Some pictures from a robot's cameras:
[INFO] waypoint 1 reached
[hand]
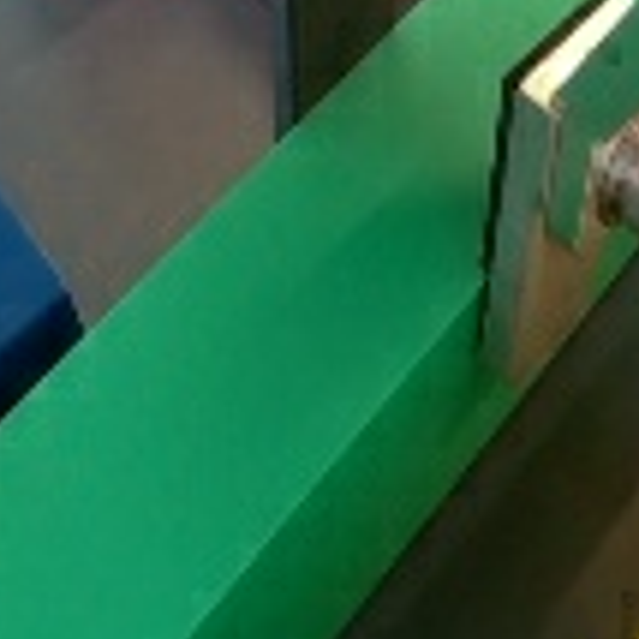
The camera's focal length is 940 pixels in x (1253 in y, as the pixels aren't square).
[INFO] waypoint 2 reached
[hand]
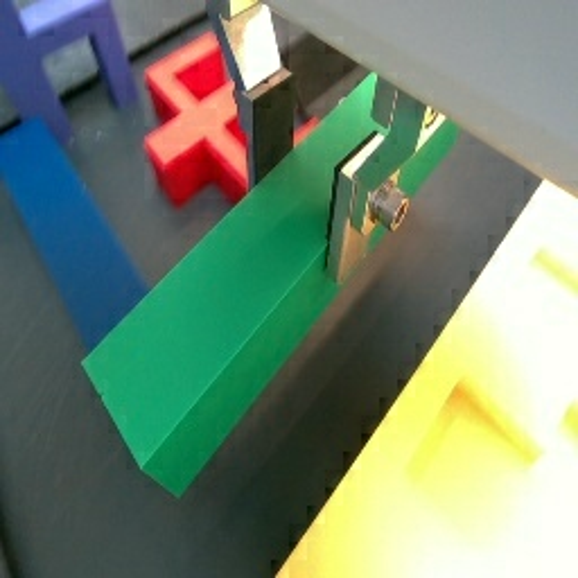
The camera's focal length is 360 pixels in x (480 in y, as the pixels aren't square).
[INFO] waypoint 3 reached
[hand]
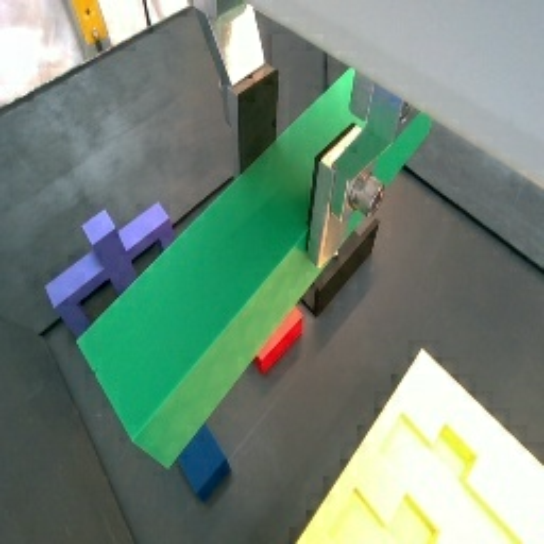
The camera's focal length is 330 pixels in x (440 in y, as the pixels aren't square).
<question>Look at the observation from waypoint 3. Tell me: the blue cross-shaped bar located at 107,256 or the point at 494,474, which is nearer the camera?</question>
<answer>the point at 494,474</answer>
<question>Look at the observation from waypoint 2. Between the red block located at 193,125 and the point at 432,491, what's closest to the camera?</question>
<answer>the point at 432,491</answer>
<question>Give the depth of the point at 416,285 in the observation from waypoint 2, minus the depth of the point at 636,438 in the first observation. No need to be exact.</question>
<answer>6 cm</answer>
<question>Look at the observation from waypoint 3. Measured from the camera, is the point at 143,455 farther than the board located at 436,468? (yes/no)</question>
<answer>yes</answer>
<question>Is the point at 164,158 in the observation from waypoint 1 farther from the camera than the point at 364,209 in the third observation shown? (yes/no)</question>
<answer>yes</answer>
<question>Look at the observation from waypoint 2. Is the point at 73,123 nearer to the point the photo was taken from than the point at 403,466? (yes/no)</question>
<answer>no</answer>
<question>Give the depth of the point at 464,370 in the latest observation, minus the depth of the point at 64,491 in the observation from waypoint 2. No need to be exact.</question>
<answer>22 cm</answer>
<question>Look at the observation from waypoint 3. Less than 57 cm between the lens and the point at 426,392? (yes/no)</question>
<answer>yes</answer>
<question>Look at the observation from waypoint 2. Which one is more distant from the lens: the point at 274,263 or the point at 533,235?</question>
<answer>the point at 533,235</answer>
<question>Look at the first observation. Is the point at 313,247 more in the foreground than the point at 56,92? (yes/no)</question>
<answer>yes</answer>
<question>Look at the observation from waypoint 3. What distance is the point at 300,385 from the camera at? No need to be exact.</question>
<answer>around 39 cm</answer>
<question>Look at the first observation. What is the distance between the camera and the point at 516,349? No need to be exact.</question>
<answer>around 13 cm</answer>
